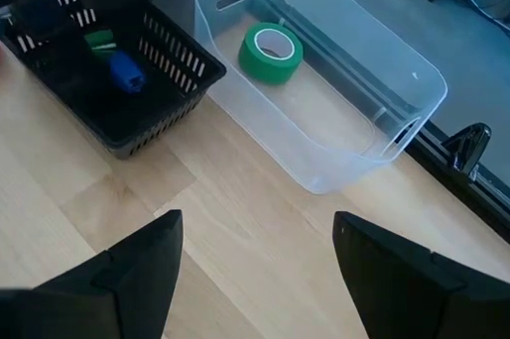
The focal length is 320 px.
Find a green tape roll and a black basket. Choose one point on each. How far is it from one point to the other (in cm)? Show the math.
Green tape roll: at (270, 53), depth ≈ 33.8 cm
Black basket: at (127, 118), depth ≈ 27.6 cm
Offset in the image plane ≈ 15.2 cm
Depth offset = 33.8 - 27.6 = 6.2 cm
Distance = √(offset in the image plane² + depth offset²) = √(15.2² + 6.2²) = 16.4 cm
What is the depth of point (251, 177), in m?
0.28
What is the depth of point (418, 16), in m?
2.12
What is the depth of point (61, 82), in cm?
27.5
